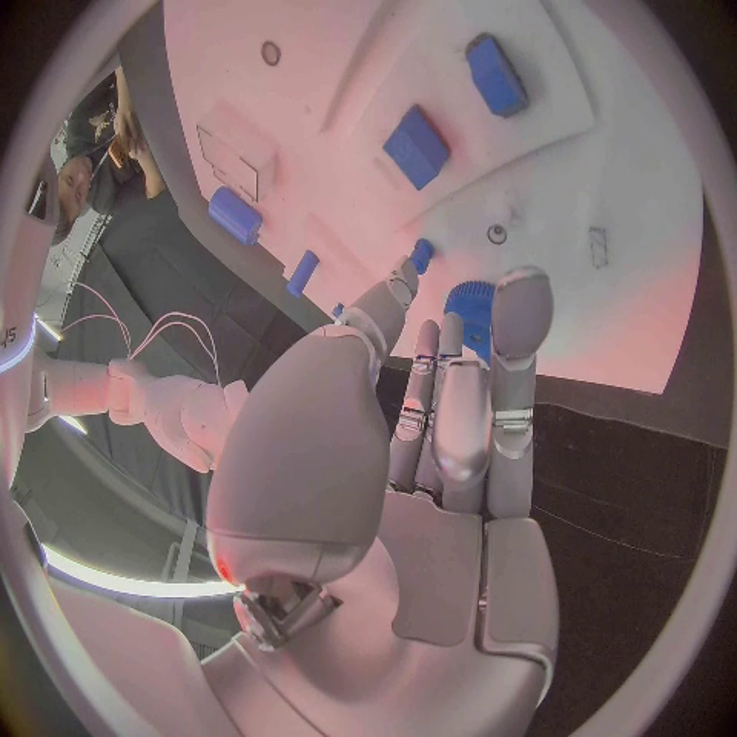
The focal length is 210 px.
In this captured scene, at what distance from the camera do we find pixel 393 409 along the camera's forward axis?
959 mm

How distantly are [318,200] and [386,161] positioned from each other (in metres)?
0.074

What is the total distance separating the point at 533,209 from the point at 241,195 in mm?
242

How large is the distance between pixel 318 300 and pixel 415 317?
14.4cm

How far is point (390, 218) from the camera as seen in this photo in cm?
12.0

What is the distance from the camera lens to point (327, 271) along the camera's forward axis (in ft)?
0.679

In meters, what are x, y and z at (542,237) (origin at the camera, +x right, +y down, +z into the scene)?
(0.087, -0.055, 0.076)

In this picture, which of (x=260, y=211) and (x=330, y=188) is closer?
(x=330, y=188)

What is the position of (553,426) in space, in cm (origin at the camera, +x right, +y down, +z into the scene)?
(52.4, 12.5, 45.2)

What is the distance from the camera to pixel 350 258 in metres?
0.180

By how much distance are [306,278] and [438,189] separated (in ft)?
0.456

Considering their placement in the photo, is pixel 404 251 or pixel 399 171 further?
pixel 404 251

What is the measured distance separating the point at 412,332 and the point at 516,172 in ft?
0.663

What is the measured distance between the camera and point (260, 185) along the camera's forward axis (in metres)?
0.121

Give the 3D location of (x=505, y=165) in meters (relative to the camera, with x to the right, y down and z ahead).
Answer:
(0.058, -0.071, 0.061)

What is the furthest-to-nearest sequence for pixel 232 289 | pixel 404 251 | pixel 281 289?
pixel 232 289 > pixel 281 289 > pixel 404 251

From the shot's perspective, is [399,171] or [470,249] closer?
[399,171]

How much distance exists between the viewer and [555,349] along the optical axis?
0.134 m

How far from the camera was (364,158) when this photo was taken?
0.090m

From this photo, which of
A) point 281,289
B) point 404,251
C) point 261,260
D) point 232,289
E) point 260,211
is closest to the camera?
point 404,251

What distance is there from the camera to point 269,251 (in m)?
0.274

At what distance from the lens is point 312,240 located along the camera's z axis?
0.576 ft

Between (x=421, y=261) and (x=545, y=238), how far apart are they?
0.251 feet
